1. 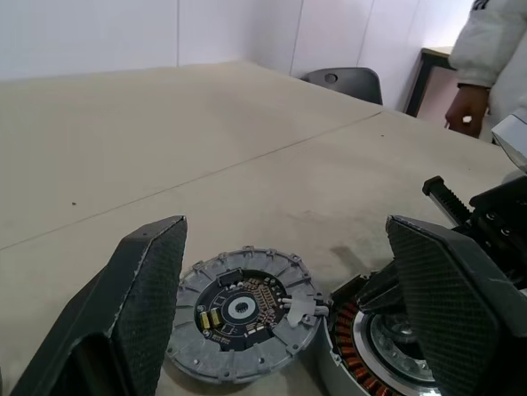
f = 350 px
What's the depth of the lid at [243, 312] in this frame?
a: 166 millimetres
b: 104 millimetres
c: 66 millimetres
a: 166 millimetres
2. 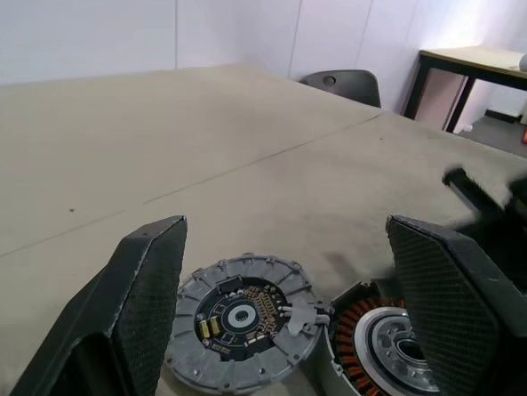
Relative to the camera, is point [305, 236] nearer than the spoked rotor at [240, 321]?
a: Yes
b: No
b: No
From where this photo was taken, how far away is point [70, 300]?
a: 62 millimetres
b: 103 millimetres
a: 62 millimetres
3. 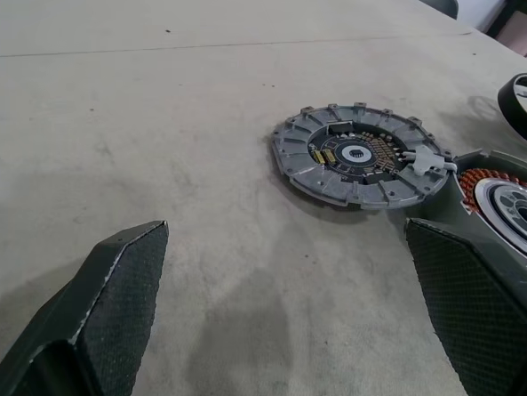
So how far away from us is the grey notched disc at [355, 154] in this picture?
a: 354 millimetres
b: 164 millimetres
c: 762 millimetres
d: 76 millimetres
b: 164 millimetres
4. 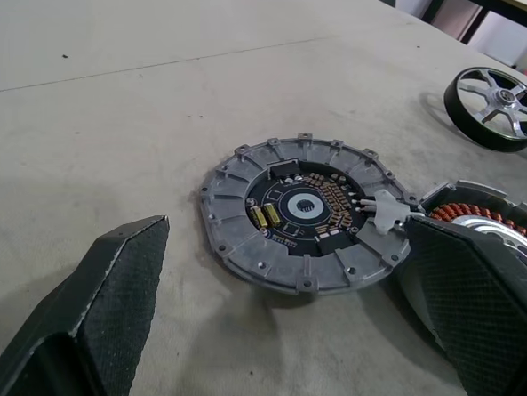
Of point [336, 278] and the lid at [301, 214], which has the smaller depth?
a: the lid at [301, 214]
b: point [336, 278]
b: point [336, 278]
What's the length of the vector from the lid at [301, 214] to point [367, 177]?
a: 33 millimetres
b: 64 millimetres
a: 33 millimetres
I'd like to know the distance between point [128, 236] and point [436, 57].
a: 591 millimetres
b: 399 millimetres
b: 399 millimetres
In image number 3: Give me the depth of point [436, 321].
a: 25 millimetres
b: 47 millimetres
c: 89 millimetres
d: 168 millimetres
c: 89 millimetres
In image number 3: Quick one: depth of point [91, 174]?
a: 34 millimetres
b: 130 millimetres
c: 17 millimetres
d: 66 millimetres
b: 130 millimetres
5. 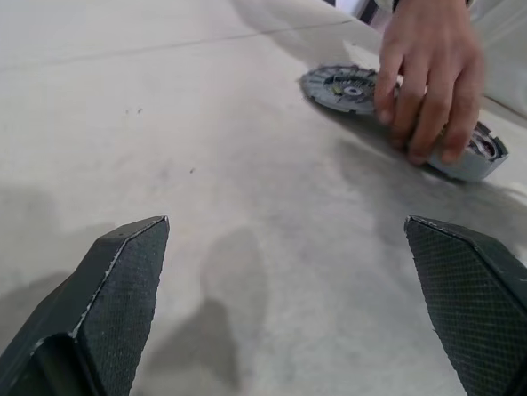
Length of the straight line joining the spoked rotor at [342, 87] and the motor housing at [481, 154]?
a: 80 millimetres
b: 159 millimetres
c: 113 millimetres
c: 113 millimetres
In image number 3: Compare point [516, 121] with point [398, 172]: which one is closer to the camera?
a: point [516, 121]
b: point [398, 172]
b: point [398, 172]
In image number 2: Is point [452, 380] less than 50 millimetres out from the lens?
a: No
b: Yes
a: No
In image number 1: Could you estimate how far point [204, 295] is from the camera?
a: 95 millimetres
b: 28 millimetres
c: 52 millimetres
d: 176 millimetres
d: 176 millimetres
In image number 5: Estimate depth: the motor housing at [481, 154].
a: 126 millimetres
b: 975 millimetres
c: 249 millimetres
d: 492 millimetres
c: 249 millimetres
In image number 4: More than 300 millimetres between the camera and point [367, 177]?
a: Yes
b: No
b: No
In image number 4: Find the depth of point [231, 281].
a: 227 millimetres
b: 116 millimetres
b: 116 millimetres
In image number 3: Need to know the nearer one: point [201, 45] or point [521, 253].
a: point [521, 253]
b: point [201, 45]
a: point [521, 253]
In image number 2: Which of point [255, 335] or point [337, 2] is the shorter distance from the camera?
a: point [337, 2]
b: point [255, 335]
b: point [255, 335]
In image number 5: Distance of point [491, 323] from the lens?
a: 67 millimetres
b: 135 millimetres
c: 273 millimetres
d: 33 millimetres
a: 67 millimetres
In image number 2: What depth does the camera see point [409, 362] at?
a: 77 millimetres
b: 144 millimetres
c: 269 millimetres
b: 144 millimetres
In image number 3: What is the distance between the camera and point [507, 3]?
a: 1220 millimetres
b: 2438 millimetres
a: 1220 millimetres
